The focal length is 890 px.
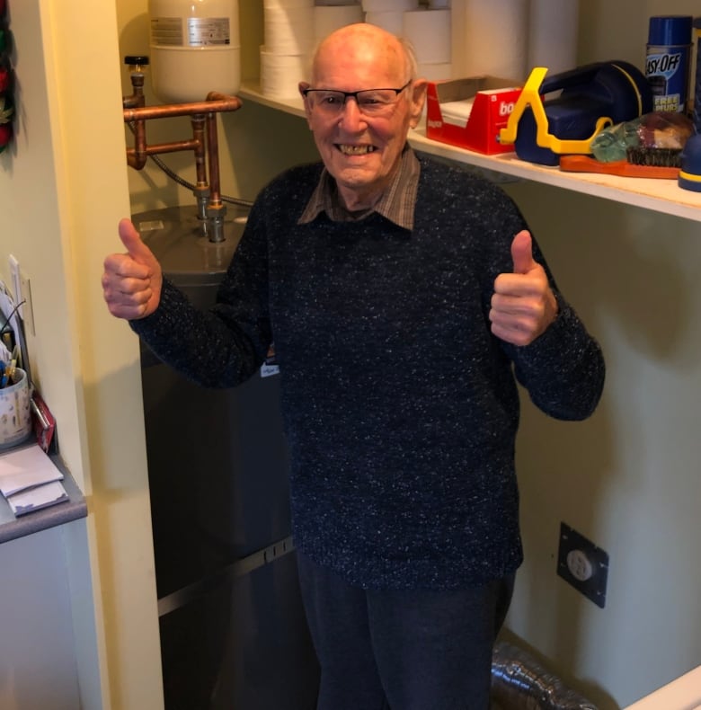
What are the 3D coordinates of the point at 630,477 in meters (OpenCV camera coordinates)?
(0.49, 0.22, 1.57)

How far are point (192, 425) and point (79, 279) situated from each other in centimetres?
37

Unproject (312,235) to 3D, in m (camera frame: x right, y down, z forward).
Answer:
(-0.05, -0.17, 1.24)

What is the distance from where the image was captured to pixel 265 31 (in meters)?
1.70

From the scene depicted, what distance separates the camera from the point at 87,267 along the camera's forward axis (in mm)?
1207

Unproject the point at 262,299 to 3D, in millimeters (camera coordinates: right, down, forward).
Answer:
(-130, -82, 1323)

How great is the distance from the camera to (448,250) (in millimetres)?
1158

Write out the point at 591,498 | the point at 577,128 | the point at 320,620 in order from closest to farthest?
the point at 577,128 < the point at 320,620 < the point at 591,498

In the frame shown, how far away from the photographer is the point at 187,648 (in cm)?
161

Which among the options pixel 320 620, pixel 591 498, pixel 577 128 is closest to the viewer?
pixel 577 128

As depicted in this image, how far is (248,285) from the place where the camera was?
131 centimetres

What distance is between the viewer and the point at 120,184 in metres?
1.20

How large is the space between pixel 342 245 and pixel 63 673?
916 millimetres

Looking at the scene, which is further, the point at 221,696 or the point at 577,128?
the point at 221,696

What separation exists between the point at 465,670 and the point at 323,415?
42cm

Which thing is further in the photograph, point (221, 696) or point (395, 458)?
point (221, 696)

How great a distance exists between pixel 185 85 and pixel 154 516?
0.75 m

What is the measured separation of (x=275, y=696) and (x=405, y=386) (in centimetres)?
88

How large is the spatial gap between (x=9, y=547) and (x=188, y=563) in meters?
0.30

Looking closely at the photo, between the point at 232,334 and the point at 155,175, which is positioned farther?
the point at 155,175

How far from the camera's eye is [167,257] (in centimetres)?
148

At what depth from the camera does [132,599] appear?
1423 millimetres

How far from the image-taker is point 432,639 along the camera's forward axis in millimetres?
1265
